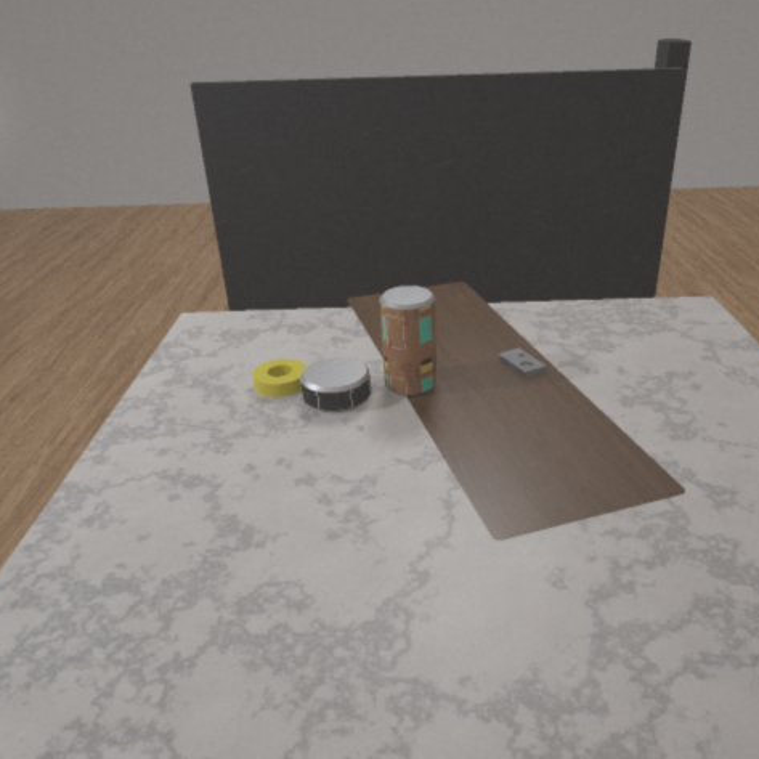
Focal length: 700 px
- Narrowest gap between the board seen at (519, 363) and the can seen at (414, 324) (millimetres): 100
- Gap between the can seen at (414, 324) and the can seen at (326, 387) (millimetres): 19
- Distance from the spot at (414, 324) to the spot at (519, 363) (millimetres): 173
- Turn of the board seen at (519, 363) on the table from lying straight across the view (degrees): 64
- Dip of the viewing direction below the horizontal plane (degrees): 29
